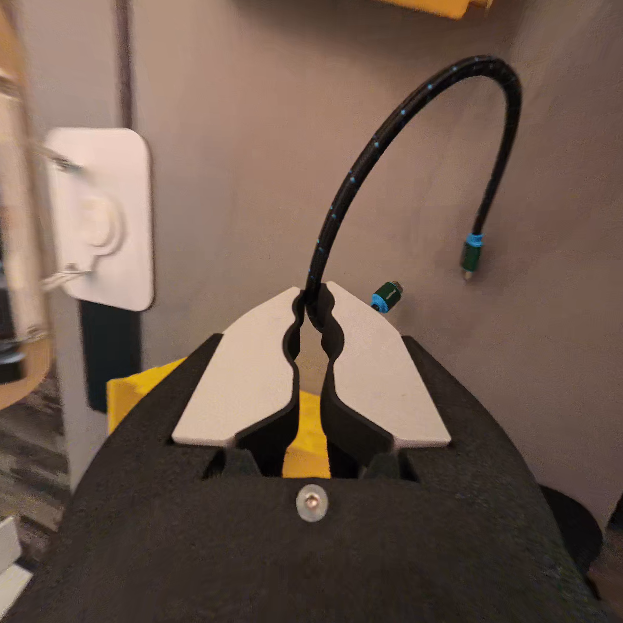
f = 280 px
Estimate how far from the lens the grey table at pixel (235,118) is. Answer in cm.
30 centimeters.

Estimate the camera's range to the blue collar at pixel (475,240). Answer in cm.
23 centimeters.

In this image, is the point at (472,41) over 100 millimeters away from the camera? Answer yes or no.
Yes.

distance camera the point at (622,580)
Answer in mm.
1005 millimeters.

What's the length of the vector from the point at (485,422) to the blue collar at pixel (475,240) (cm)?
21 centimeters.

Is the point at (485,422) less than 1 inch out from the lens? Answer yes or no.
No.

